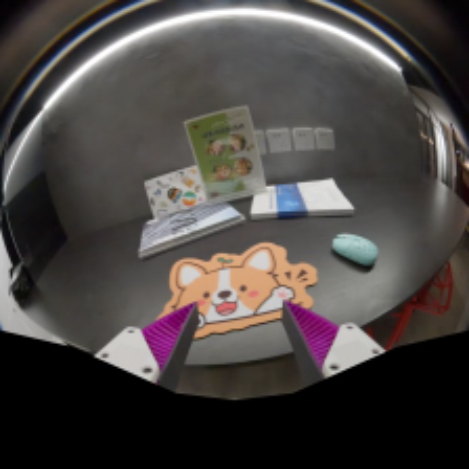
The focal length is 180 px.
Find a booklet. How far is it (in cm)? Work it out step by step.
Pixel: (185, 222)
Opposite edges: (140, 242), (233, 208)
Apparent size = sqrt((233 - 140)^2 + (242 - 208)^2) = 99 px
Real size: about 30.2 cm
Depth = focal length * real size / apparent size = 180 * 30.2 / 99 = 54.9 cm
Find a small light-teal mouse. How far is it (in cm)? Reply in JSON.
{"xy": [354, 250], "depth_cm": 28.7}
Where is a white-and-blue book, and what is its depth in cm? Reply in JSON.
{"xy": [306, 199], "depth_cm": 51.1}
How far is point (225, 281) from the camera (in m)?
0.32
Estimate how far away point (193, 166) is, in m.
0.64
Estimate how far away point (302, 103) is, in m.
0.53
